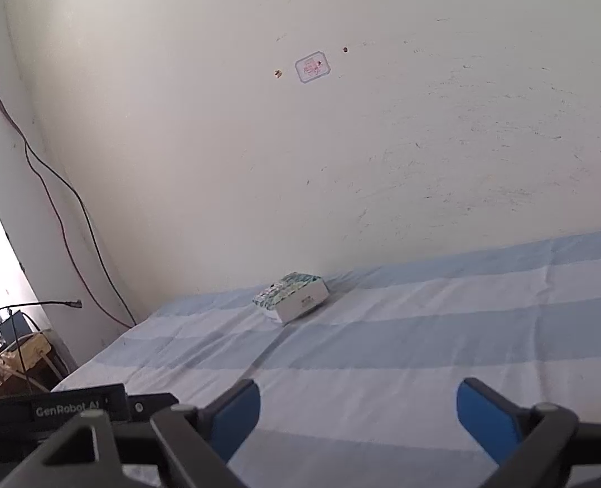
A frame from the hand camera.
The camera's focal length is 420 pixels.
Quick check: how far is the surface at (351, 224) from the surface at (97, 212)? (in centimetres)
47.4 cm
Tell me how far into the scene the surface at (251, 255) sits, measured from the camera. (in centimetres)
51.7 cm
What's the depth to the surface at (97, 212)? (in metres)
0.664 m
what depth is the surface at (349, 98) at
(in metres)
0.371 m
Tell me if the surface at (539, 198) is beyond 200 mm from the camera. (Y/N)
Y
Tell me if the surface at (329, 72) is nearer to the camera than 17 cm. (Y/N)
N
